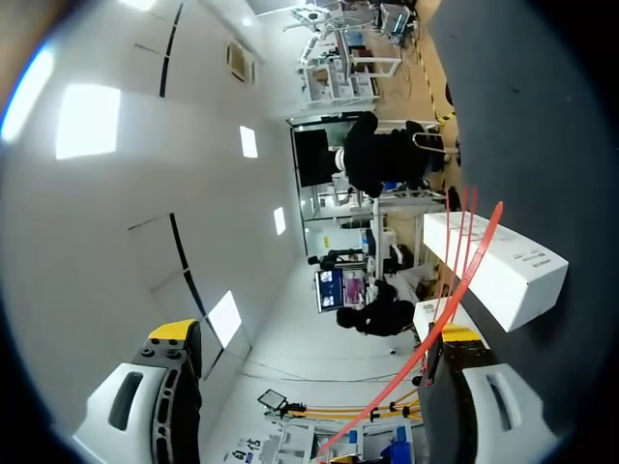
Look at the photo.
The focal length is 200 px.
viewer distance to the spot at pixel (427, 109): 1.63 m
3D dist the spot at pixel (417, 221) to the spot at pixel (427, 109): 1.33 m
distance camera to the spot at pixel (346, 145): 1.31 m
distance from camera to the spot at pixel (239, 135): 2.98 m
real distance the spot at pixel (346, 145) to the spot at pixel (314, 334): 2.92 m
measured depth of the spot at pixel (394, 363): 2.23 m
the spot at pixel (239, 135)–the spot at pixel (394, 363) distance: 4.22 m
